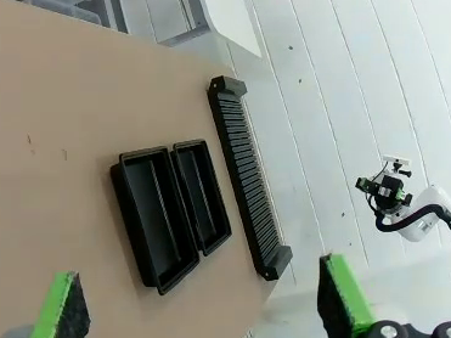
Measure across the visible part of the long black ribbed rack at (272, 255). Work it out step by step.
Real size ~ 47.5 cm
Edges: (222, 77), (278, 277)
Size in pixels = sqrt((278 - 222)**2 + (277 - 77)**2) = 208 px
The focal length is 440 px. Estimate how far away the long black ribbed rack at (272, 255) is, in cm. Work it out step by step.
Depth = focal length * real size / size in pixels = 440 * 47.5 / 208 = 100.5 cm
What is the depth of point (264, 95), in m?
2.141
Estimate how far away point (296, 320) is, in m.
2.113
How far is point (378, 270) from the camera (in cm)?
195.3
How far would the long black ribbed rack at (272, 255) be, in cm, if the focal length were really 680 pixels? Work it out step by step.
Depth = focal length * real size / size in pixels = 680 * 47.5 / 208 = 155.3 cm
